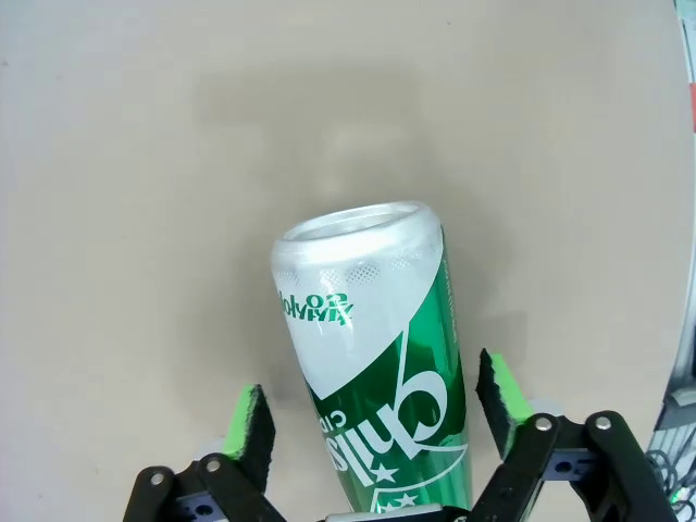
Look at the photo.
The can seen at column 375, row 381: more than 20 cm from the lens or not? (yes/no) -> no
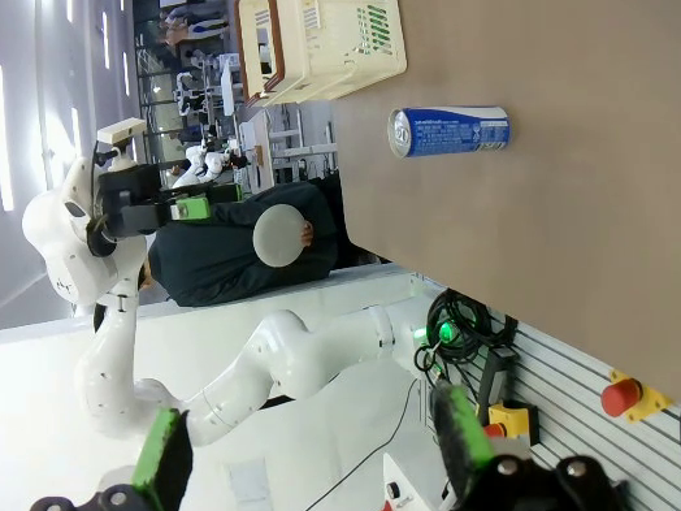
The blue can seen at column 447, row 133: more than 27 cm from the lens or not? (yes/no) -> yes
